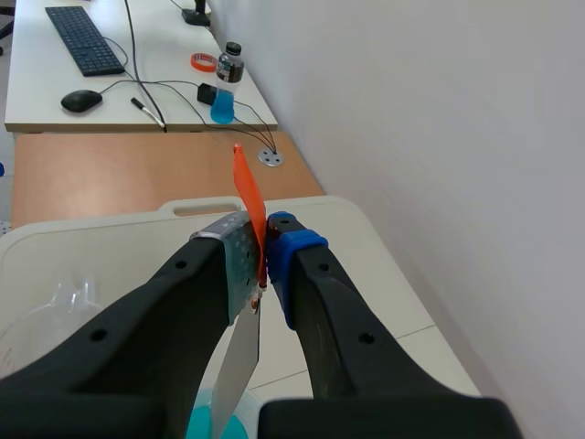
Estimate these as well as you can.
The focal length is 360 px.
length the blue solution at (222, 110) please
about 93 mm
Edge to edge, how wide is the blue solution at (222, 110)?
about 61 mm
